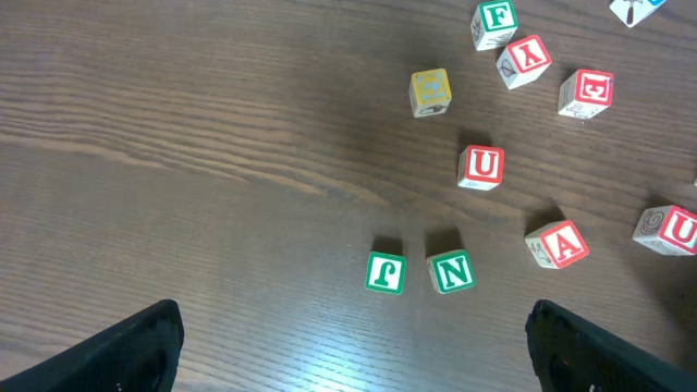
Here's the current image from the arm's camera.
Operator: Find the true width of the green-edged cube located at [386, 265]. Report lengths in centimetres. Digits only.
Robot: 3.1
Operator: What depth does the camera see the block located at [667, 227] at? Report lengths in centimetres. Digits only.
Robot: 27.7
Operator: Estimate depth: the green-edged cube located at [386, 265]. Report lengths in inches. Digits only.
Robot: 11.3
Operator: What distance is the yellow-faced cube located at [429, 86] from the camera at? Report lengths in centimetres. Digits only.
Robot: 31.1
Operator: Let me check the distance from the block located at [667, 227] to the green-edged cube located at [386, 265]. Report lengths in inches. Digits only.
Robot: 8.8
